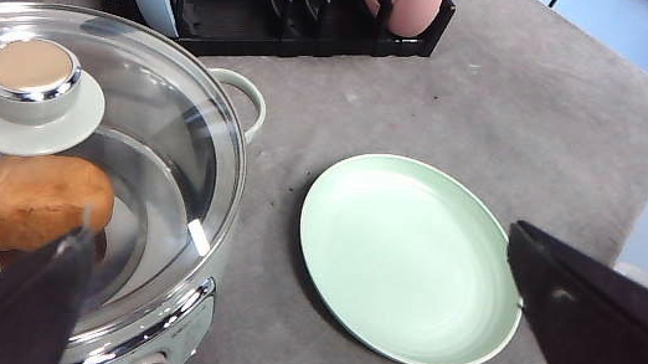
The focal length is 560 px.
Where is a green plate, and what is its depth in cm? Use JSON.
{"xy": [405, 250], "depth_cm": 51.1}
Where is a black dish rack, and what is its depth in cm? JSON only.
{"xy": [270, 16], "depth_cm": 69.1}
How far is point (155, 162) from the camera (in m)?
0.451
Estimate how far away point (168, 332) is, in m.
0.293
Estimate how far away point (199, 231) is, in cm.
32.4
